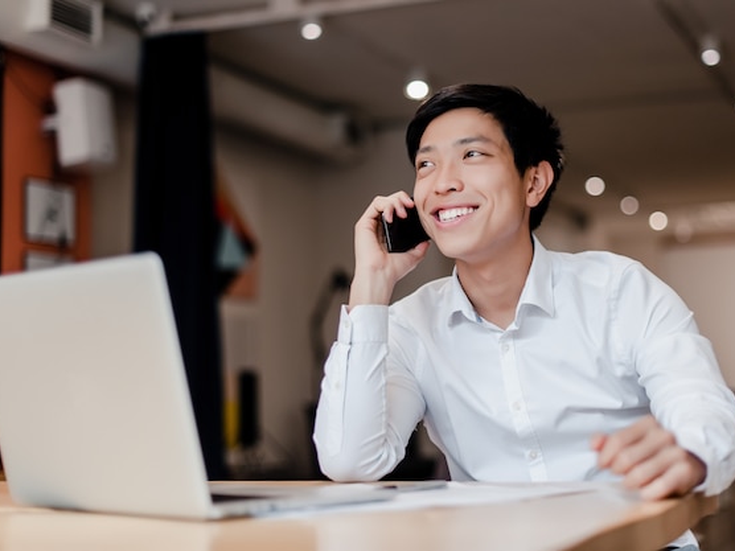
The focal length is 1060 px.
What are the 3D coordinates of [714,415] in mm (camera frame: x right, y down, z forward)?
(434, 175, 1319)

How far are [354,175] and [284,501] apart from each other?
24.0 feet

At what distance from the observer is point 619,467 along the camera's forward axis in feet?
3.79

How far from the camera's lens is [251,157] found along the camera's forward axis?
7.66m

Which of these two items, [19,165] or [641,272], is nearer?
[641,272]

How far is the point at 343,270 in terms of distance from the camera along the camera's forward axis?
832 cm

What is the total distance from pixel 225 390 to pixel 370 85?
7.39ft

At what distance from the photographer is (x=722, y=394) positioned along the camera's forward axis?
1.39 m

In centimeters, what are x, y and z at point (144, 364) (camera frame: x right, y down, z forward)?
(-21, 8, 101)

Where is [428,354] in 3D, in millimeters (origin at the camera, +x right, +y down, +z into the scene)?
(107, 138, 1835)

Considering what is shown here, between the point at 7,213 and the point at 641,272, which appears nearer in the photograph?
the point at 641,272

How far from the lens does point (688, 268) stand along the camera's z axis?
14.7m

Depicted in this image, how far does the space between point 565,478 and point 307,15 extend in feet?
13.4

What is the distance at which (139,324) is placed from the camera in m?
1.01

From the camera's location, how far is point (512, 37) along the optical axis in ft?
19.4

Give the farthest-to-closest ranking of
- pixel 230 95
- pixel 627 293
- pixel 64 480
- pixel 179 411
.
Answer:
pixel 230 95 > pixel 627 293 > pixel 64 480 > pixel 179 411

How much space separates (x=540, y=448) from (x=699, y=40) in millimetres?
4826

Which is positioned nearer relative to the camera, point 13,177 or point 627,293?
point 627,293

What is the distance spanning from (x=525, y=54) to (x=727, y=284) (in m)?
8.97

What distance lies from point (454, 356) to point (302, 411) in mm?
6224

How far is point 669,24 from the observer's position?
5.72 metres

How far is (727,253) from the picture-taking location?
47.2 ft

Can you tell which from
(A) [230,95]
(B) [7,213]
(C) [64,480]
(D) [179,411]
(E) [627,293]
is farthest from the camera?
(A) [230,95]
